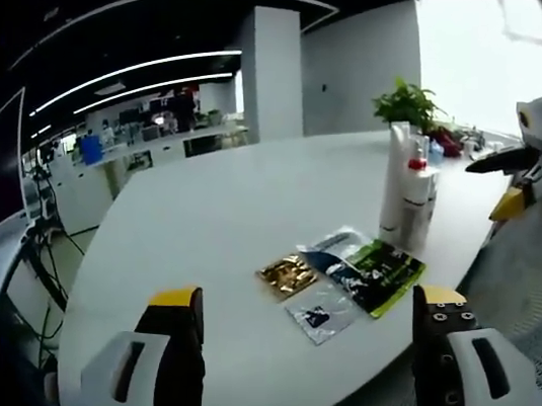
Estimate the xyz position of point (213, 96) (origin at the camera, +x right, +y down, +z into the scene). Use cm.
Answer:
(-162.1, -278.4, 508.1)

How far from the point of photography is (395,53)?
1.798m

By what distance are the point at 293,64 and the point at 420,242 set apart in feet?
9.978

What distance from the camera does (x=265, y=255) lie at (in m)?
0.317

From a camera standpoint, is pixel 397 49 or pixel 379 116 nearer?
pixel 379 116

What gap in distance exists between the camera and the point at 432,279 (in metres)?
0.211

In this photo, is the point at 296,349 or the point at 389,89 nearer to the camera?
the point at 296,349

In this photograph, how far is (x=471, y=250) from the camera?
22.9cm

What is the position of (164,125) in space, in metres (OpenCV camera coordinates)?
(-2.374, -1.648, 4.053)

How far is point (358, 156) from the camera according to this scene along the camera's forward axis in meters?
0.804

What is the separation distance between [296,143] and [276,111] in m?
1.885

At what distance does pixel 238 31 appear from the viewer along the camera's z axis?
8.375ft

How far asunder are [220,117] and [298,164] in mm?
3560

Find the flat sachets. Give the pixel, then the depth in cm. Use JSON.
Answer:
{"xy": [346, 277], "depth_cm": 24.9}

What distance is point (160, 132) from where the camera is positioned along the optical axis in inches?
155.79

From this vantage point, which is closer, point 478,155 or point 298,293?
point 298,293

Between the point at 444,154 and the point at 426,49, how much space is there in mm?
1871

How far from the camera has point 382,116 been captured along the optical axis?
941 millimetres
